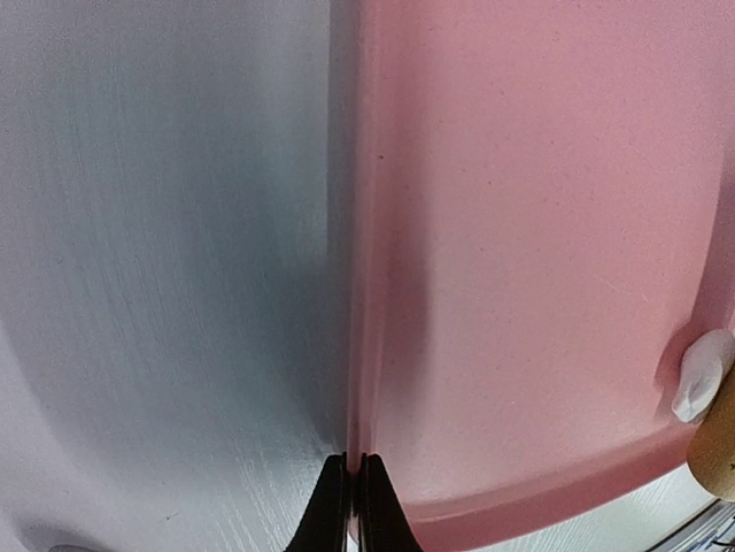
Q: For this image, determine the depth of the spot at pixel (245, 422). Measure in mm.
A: Approx. 94 millimeters
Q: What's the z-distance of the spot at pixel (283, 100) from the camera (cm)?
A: Approx. 7.1 centimeters
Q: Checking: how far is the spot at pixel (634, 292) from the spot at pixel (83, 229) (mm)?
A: Approx. 150 millimeters
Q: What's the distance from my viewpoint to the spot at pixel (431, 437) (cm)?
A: Approx. 10.2 centimeters
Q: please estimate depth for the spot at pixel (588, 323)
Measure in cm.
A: Approx. 10.0 centimeters
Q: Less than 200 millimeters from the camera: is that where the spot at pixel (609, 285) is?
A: Yes
